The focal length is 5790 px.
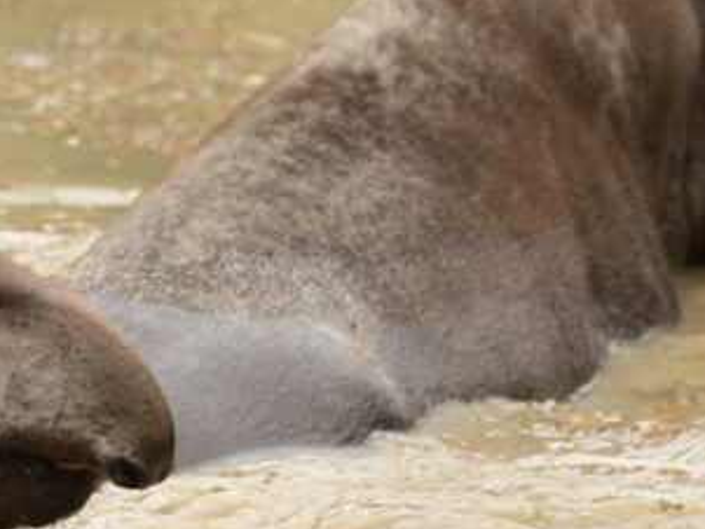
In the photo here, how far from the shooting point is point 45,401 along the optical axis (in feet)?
44.3

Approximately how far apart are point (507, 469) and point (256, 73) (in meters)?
10.8

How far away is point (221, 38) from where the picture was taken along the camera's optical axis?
28.5 meters

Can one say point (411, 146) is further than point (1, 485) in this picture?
Yes

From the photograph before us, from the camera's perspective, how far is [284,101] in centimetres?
1870

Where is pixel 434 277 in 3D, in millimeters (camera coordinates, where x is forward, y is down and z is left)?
(18173, 40, -257)

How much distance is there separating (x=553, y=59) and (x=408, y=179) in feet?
5.17

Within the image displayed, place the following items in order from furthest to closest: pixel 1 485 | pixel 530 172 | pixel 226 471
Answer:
pixel 530 172 > pixel 226 471 > pixel 1 485

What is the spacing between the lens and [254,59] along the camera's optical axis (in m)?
27.8

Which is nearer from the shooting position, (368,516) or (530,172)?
(368,516)

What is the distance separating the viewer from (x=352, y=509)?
609 inches

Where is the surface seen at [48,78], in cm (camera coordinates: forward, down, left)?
(2697, -87, 142)

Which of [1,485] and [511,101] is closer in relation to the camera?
[1,485]

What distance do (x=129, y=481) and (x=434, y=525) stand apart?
71.5 inches

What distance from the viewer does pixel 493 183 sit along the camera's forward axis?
18862 millimetres

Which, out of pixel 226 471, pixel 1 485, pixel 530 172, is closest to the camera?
pixel 1 485

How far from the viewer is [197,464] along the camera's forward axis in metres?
16.3

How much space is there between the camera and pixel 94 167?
80.1ft

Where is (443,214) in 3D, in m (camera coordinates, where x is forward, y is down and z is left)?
(18.47, -0.16, -0.29)

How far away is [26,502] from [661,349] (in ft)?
21.2

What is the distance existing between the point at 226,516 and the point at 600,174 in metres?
4.84

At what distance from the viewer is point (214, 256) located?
1748 centimetres

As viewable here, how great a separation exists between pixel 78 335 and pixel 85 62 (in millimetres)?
13999
